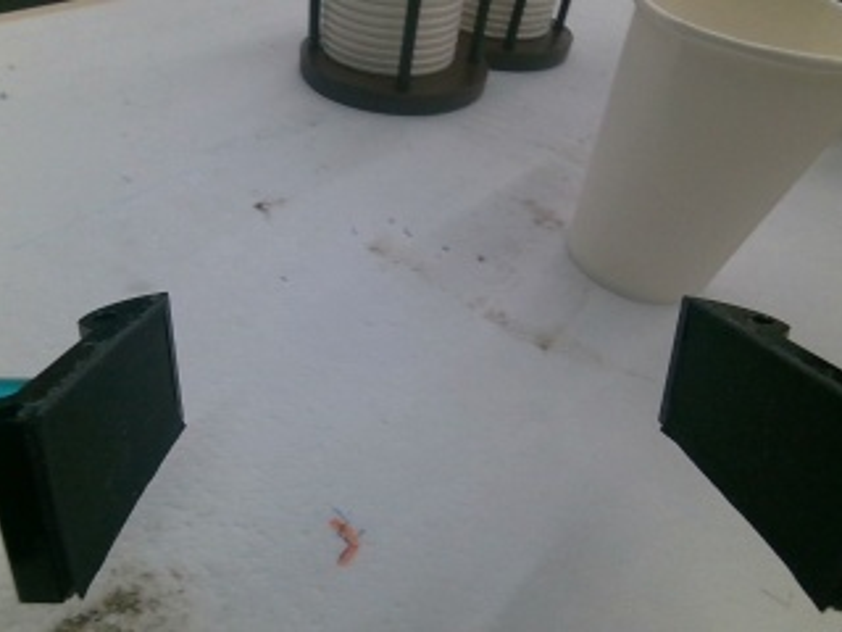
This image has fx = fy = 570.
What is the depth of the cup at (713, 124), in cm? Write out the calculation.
Real size ≈ 6.7 cm
Opposite edges: (623, 40), (785, 191)
Size in pixels = sqrt((785 - 623)^2 + (191 - 40)^2) = 221 px
Distance = focal length * real size / size in pixels = 570 * 6.7 / 221 = 17.3 cm
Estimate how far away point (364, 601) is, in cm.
12.5
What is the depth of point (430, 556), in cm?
13.4
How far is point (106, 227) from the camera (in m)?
0.210
